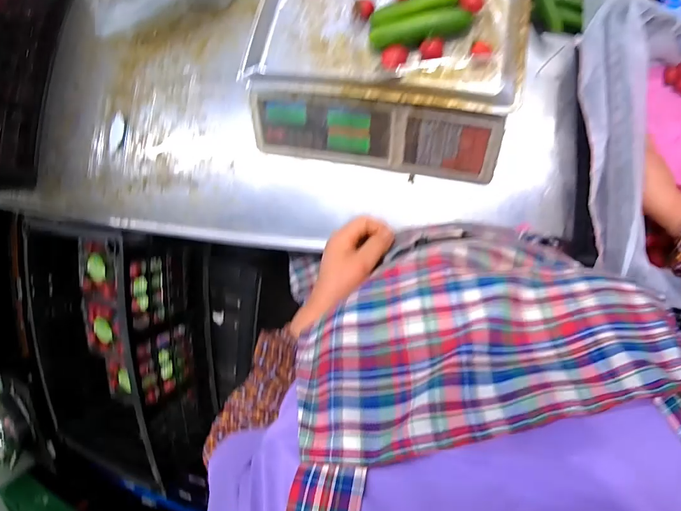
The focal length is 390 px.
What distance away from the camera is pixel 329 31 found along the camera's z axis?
41.4 centimetres

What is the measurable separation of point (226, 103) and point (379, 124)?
0.262 m

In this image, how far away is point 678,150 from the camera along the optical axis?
37.9 cm

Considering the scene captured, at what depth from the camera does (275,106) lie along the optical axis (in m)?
0.466

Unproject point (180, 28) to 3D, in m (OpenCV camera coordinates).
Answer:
(-0.305, -0.364, 0.552)

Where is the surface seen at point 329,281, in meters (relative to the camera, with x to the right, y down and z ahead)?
(-0.012, 0.028, 0.417)

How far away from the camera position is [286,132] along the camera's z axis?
49.7 centimetres

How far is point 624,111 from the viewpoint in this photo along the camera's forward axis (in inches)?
12.15

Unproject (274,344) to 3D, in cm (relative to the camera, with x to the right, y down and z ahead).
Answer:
(-7.4, 9.4, 40.9)

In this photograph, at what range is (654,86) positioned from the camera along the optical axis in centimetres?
38.0

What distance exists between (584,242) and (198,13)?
2.338 ft

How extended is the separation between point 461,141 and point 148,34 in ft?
1.899

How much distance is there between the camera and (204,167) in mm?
570

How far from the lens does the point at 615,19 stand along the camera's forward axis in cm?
29.2

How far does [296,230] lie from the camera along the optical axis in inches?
21.79
